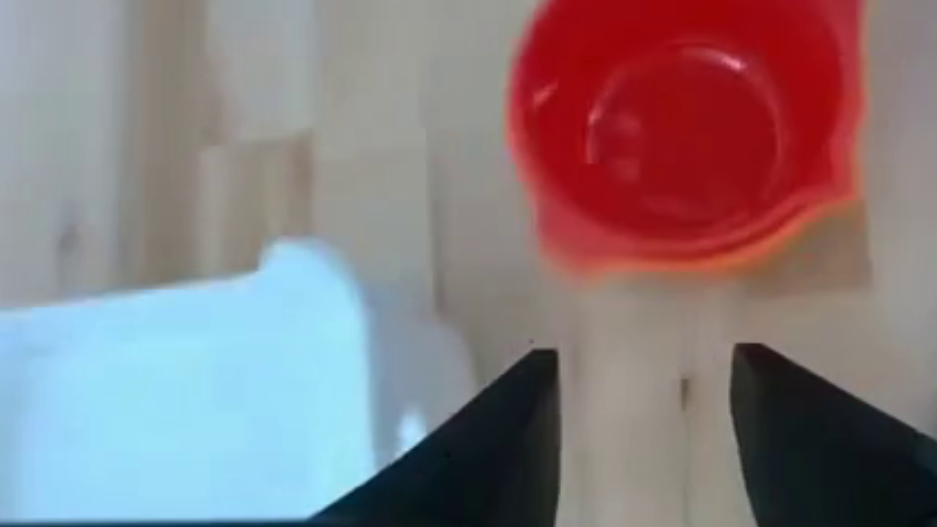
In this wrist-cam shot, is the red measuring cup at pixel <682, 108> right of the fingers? Yes
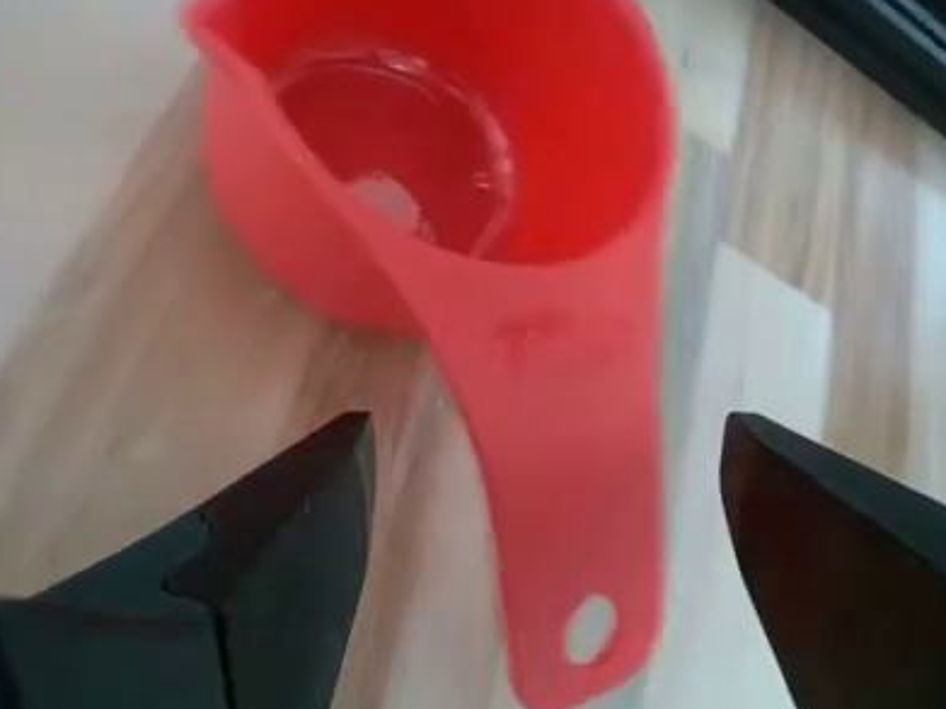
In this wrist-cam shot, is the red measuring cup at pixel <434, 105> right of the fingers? No
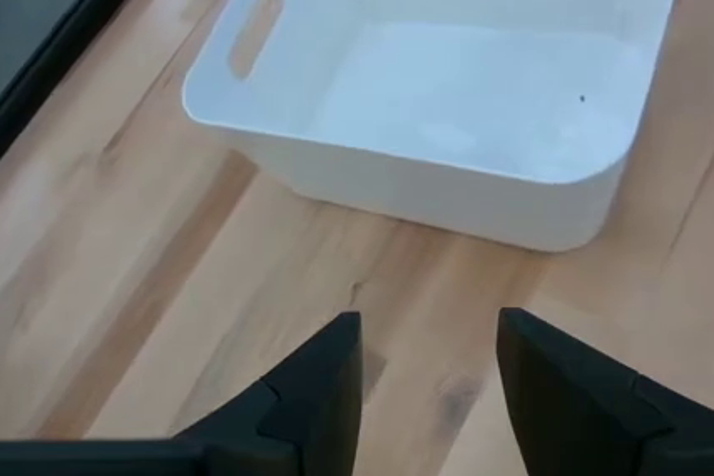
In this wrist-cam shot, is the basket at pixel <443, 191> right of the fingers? Yes
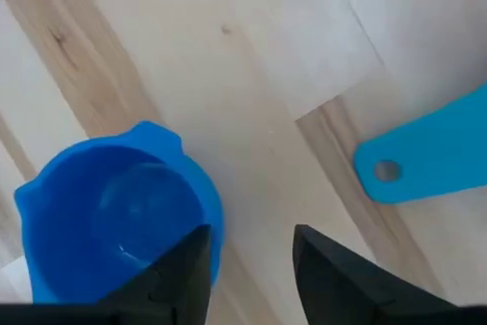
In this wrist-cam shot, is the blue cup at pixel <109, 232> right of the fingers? No
